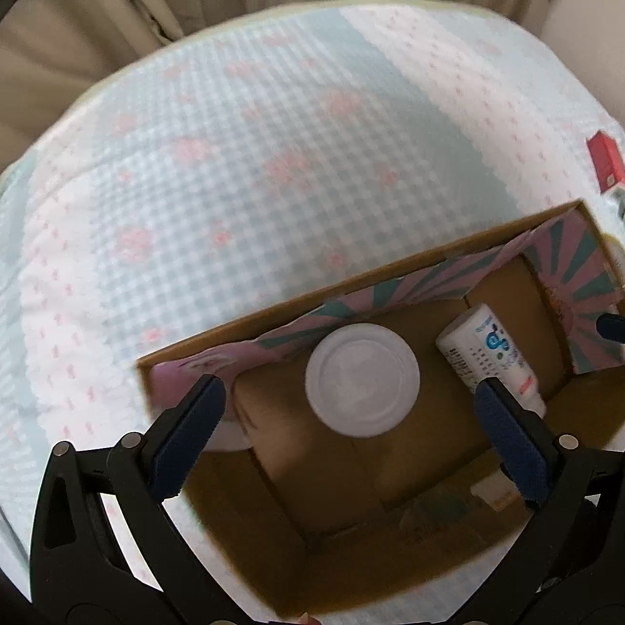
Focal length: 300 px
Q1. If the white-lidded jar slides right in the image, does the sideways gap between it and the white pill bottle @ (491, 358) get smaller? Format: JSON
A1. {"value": "yes"}

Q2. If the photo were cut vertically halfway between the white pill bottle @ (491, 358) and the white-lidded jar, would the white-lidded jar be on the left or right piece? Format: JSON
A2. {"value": "left"}

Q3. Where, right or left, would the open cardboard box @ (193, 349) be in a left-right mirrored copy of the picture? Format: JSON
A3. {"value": "right"}

